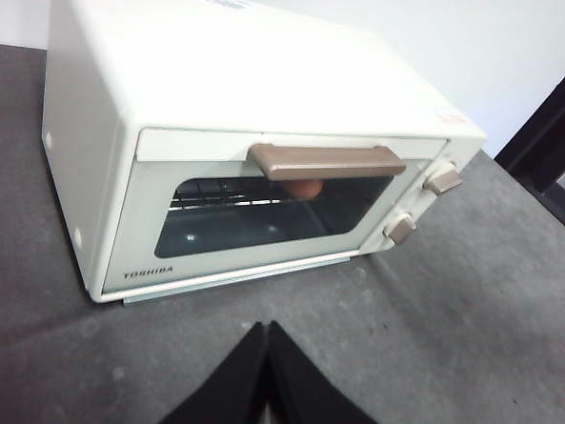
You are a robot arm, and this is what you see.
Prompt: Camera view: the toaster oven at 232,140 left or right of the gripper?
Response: left

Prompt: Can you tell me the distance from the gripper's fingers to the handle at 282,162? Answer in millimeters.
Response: about 173 mm

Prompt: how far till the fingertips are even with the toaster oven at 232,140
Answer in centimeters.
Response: about 17.0 cm

